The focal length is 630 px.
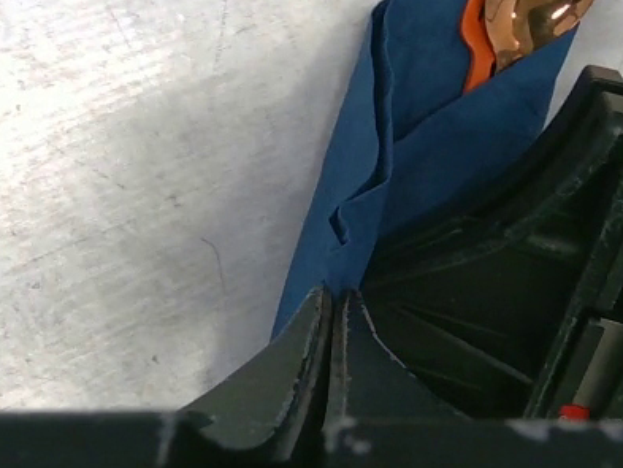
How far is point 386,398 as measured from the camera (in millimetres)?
82

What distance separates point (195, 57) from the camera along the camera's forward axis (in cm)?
20.0

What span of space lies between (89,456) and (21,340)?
0.613 feet

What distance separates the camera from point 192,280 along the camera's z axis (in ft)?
0.692

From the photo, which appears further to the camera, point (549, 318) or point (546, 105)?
point (546, 105)

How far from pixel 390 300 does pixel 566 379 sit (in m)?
0.053

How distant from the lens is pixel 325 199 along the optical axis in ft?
0.622

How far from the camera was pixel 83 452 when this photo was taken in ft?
0.108

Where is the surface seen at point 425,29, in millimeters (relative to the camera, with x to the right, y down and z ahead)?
(40, -71, 213)

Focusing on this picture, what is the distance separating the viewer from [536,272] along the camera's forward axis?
0.522 feet

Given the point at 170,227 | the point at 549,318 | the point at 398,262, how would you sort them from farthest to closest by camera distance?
the point at 170,227, the point at 398,262, the point at 549,318

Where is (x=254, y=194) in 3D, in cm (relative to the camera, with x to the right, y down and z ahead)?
(-1.9, -1.3, 21.2)

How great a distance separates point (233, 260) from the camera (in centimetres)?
21.3

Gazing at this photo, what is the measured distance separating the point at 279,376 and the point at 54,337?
136 millimetres

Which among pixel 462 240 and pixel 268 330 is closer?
pixel 462 240

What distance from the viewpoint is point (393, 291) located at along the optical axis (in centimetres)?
18.1

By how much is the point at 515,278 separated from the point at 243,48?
0.368 ft

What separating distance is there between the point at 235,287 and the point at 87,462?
0.183m

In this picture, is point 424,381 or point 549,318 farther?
point 424,381

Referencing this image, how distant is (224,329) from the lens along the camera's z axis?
0.216 meters

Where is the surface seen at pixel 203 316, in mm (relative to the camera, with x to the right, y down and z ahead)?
(-36, 28, 214)

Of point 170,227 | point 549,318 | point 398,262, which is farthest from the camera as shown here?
point 170,227
